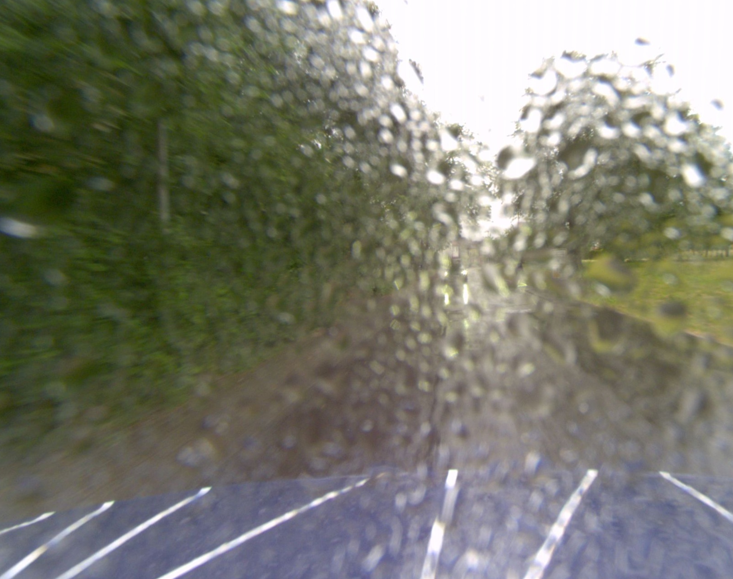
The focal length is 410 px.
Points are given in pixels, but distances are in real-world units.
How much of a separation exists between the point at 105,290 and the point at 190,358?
1.19m

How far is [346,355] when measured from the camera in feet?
24.0

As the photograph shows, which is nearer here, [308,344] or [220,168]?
[220,168]

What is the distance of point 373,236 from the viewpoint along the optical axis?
49.7ft

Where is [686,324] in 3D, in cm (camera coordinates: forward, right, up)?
(798, 712, -82)

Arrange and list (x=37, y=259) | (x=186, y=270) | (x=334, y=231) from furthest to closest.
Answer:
(x=334, y=231)
(x=186, y=270)
(x=37, y=259)

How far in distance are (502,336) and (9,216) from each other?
7.25 metres

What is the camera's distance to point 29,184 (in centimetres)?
354

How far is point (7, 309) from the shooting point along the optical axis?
356 cm

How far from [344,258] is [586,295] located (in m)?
9.55

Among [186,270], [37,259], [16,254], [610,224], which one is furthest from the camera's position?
[610,224]

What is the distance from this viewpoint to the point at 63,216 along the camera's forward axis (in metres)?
3.94

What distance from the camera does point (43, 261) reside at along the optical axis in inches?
122

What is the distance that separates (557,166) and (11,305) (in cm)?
2423

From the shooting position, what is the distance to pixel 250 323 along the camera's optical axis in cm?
632

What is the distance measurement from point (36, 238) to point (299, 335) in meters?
5.08

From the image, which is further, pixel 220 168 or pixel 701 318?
pixel 701 318

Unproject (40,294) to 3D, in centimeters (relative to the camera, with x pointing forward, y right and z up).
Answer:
(363, -231, -1)

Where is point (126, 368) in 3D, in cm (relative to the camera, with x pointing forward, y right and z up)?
(436, -208, -70)

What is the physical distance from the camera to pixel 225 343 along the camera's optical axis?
573cm

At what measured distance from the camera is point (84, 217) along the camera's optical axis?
13.1 ft

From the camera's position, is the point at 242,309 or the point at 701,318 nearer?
the point at 242,309

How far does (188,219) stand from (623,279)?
1622 cm
